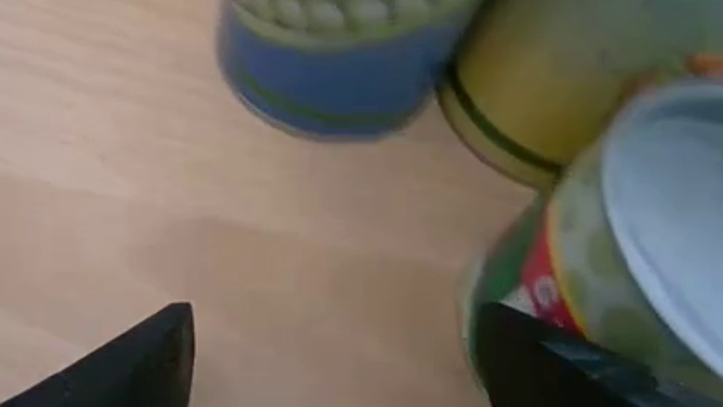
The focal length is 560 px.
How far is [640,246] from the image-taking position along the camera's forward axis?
0.294 feet

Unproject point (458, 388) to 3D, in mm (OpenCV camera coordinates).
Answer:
(24, 47, 144)

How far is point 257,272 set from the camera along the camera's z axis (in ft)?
0.475

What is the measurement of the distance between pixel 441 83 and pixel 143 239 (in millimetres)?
99

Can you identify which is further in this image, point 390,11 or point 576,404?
point 390,11

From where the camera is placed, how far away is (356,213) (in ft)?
0.529

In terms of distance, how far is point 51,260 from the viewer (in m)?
0.131

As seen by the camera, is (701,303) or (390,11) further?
(390,11)

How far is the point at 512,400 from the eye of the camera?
95mm

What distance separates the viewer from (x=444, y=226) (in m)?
0.166

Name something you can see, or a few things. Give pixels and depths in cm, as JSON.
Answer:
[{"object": "blue-banded can", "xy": [345, 16], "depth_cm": 12.5}, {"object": "green-labelled open-topped can", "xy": [678, 241], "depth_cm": 9.4}, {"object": "yellow-green can", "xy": [625, 16], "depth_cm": 12.6}]

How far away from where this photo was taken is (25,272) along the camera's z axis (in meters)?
0.127

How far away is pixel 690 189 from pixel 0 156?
0.156 m

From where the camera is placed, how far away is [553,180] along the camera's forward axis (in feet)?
0.563

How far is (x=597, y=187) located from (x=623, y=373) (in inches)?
1.11

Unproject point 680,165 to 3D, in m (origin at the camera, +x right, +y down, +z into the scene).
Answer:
(0.053, -0.006, 0.102)

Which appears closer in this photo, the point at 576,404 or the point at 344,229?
the point at 576,404

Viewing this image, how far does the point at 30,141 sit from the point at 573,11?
0.139 meters
